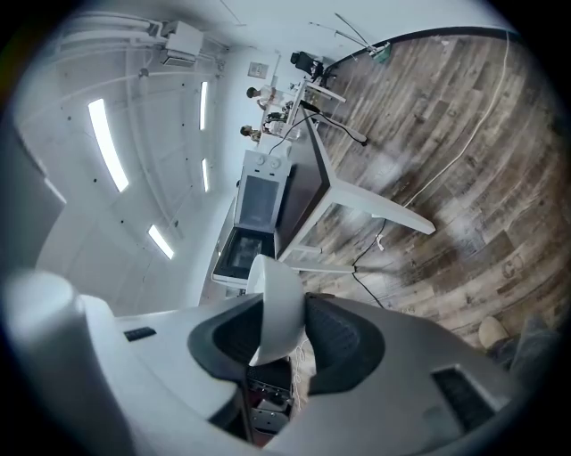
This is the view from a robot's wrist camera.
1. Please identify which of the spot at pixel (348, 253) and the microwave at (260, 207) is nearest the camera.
microwave at (260, 207)
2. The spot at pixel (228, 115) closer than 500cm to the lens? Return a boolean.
True
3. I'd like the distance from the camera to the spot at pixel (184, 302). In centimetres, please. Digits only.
279.1
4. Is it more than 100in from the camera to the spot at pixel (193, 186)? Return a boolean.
True
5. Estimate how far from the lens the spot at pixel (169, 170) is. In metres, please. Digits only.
2.567
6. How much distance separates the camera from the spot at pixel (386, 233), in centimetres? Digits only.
84.3
